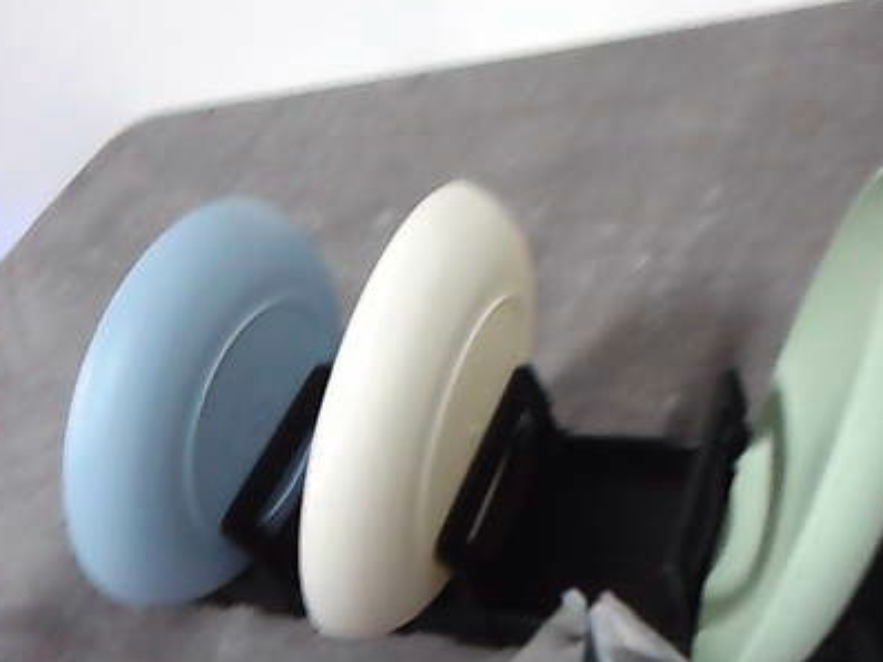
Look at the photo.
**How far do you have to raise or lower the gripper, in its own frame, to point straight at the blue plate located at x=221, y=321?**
Down by 1.5 in.

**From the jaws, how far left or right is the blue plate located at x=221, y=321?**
Left by 6.2 in.

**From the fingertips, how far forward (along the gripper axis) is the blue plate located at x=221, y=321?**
Approx. 11.9 in.

